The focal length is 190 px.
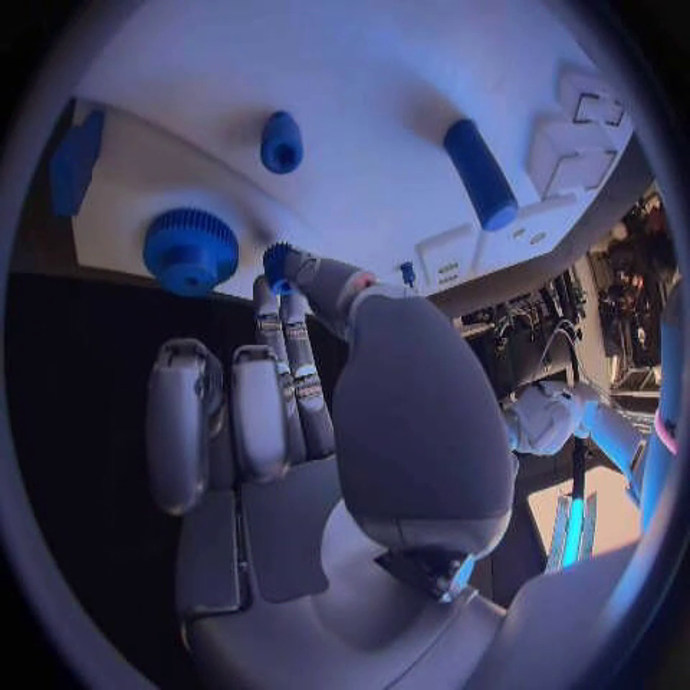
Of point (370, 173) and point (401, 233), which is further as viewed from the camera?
point (401, 233)

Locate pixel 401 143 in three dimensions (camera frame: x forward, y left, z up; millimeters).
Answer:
(62, -26, 67)

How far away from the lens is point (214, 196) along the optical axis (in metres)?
0.073

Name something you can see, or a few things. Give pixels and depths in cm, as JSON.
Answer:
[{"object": "short blue peg", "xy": [281, 141], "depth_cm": 4.2}, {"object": "blue gear", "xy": [190, 252], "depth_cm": 8.2}, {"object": "long blue cylinder", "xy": [479, 173], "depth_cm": 4.9}]

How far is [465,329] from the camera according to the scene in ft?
4.664

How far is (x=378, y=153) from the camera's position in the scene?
6.7 cm

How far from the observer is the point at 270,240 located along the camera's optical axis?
0.117m

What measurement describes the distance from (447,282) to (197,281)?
279mm

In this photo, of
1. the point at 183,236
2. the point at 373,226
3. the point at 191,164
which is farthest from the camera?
the point at 373,226

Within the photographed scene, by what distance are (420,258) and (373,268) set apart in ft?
0.158

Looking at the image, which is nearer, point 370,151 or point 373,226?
point 370,151

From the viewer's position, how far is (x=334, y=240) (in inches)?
5.12

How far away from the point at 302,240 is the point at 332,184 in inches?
1.95

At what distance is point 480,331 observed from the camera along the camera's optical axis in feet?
4.442

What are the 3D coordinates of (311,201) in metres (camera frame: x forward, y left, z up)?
(0.088, 0.015, 0.058)

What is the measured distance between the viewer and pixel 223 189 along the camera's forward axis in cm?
7.2

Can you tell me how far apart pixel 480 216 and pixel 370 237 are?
9.0 cm

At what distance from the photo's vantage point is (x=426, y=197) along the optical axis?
0.098 metres
